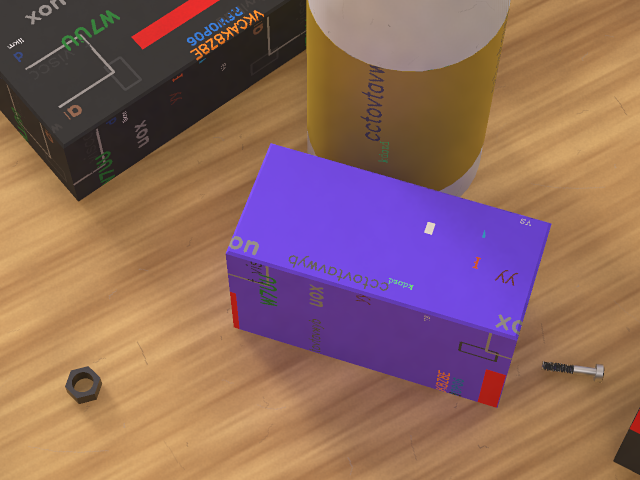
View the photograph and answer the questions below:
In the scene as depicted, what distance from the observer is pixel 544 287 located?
48.2 centimetres

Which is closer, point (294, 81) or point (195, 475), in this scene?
point (195, 475)

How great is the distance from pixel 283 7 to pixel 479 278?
0.125 meters

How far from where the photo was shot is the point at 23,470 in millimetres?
452

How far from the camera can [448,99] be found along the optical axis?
1.422 ft

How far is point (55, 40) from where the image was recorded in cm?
48.4

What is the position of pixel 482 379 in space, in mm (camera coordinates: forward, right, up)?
(447, 49, -42)

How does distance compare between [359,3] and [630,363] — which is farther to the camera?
[630,363]

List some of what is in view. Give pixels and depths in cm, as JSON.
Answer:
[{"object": "nut", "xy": [79, 376], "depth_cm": 46.4}, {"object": "bolt", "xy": [576, 369], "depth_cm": 46.4}]

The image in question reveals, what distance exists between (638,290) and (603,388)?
3.7 cm

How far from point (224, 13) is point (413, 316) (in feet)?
0.425

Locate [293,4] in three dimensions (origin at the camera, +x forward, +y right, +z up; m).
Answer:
(0.496, -0.009, 0.078)

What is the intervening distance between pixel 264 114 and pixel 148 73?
51 mm

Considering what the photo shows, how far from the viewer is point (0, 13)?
489 millimetres

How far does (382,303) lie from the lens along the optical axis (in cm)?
42.4

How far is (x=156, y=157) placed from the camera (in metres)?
0.504

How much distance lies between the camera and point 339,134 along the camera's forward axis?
459 millimetres

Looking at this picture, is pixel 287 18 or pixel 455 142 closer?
pixel 455 142
